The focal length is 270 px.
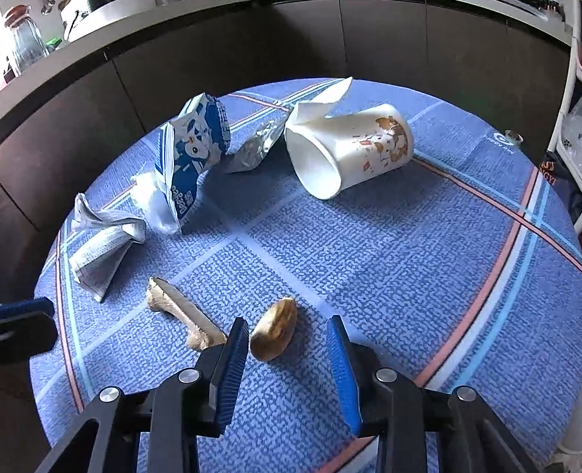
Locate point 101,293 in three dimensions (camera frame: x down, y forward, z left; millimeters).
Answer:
(42, 173, 150)

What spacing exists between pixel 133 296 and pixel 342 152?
176 millimetres

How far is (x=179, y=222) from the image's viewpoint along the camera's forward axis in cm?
19.7

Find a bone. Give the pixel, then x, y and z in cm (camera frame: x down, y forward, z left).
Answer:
(183,313), at (4.2, 13.9, 6.0)

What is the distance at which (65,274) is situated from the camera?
0.656 feet

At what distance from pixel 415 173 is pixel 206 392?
21.4cm

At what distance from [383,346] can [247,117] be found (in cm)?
30.8

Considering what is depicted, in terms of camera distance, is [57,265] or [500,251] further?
[57,265]

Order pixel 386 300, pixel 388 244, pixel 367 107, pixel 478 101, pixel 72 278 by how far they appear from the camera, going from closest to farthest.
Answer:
pixel 386 300, pixel 388 244, pixel 72 278, pixel 367 107, pixel 478 101

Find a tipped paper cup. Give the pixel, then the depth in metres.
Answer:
(352, 154), 0.159 metres

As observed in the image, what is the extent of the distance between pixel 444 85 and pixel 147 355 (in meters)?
1.125

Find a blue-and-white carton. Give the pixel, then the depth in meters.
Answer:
(193, 149), 0.200 meters

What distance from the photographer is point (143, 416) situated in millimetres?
59

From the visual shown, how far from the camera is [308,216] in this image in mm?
193

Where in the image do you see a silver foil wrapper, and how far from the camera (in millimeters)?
[255,147], 242 millimeters

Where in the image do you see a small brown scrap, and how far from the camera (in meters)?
(272,330), 0.124 meters

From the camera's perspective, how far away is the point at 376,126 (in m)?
0.179

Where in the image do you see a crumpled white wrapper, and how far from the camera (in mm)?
[106,241], 180 mm

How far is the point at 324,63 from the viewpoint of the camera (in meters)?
0.908

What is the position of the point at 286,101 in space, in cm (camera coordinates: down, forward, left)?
(-18.7, 34.2, 0.6)

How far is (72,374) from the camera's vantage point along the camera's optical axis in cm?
13.1

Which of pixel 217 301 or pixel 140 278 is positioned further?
pixel 140 278

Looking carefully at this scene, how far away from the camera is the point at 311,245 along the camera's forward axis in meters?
0.175
